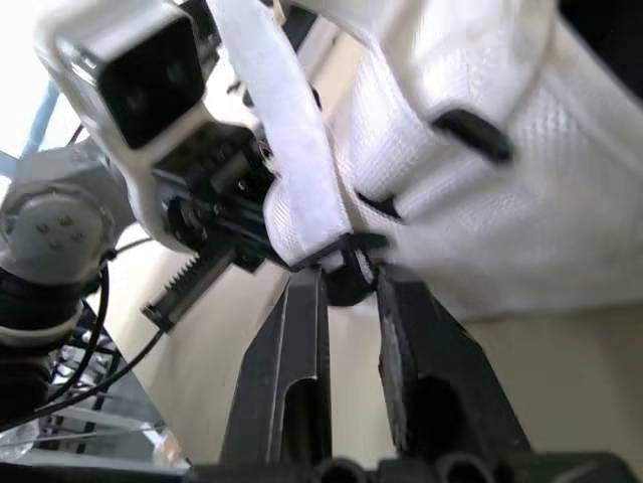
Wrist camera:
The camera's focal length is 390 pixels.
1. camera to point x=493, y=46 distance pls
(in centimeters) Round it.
7 cm.
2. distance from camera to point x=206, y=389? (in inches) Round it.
9 in.
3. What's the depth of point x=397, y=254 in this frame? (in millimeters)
104 mm.
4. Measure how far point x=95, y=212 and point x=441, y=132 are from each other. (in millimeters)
199 mm.
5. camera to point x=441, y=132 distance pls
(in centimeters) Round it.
7 cm.
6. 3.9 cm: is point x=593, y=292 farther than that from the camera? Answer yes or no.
Yes.
